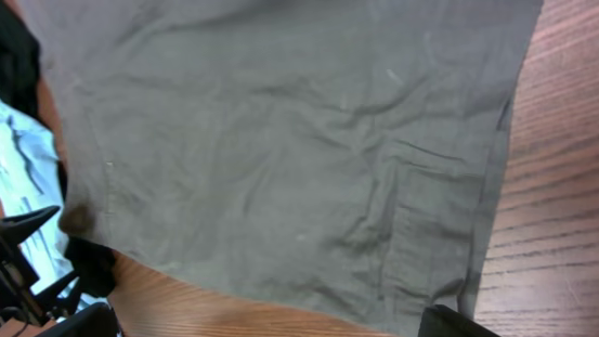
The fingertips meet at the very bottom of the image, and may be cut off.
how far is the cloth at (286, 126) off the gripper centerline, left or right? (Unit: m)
0.013 right

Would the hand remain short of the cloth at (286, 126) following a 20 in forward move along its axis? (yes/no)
no

